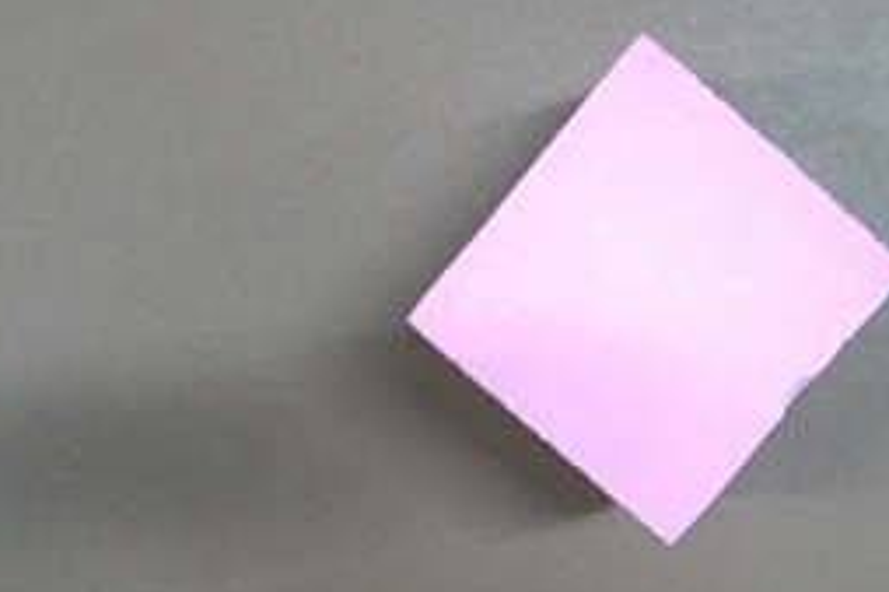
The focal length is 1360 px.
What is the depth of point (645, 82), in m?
0.22
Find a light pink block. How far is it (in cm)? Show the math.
Position in the image: (663, 281)
Edge pixels: (536, 433), (774, 153)
Size in the image = √((774 - 536)² + (433 - 153)²) = 367 px
Real size ≈ 6.1 cm
Distance from the camera = focal length × real size / size in the image = 1360 × 6.1 / 367 = 22.6 cm
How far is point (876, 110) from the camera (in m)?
0.28
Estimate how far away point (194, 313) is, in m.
0.28
